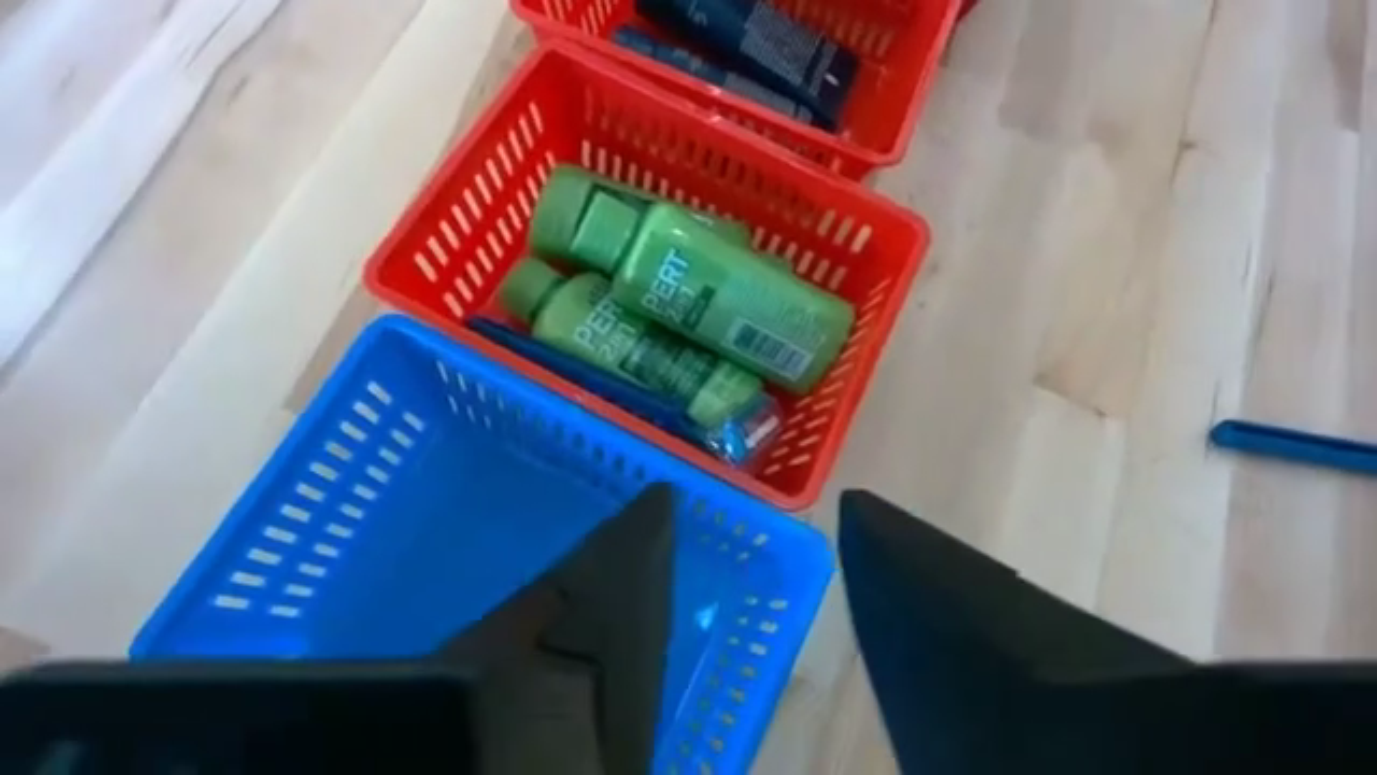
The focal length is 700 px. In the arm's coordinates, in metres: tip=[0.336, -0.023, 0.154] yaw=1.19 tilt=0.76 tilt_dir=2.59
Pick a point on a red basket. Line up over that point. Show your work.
Red basket: at (816, 433)
Going straight down, the gripper lands at: (660, 610)
Error right in the image ≈ 0.044 m
Error up in the image ≈ 0.050 m
Image right, in the arm's axes = (cos(yaw), sin(yaw)) = (cos(1.19), sin(1.19)) = (0.372, 0.928)
Image up, in the arm's axes = (-sin(yaw), cos(yaw)) = (-0.928, 0.372)
Move = error right · image right + error up · image up = 0.044 · (0.372, 0.928) + 0.050 · (-0.928, 0.372) = (-0.030, 0.059) m
New position = tip + move = (0.336, -0.023) + (-0.030, 0.059) = (0.306, 0.036) m
Length of the move = √((-0.030)² + 0.059²) = 0.066 m
Already lined up (within 0.02 m)? 0.066 ≥ 0.02, so no
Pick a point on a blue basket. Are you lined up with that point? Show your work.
Blue basket: at (323, 562)
Going straight down, the gripper lands at: (660, 610)
Error right in the image ≈ -0.110 m
Error up in the image ≈ 0.012 m
Image right, in the arm's axes = (cos(yaw), sin(yaw)) = (cos(1.19), sin(1.19)) = (0.372, 0.928)
Image up, in the arm's axes = (-sin(yaw), cos(yaw)) = (-0.928, 0.372)
Move = error right · image right + error up · image up = -0.110 · (0.372, 0.928) + 0.012 · (-0.928, 0.372) = (-0.052, -0.098) m
New position = tip + move = (0.336, -0.023) + (-0.052, -0.098) = (0.284, -0.121) m
Length of the move = √((-0.052)² + (-0.098)²) = 0.111 m
Lined up (within 0.02 m)? 0.111 ≥ 0.02, so no
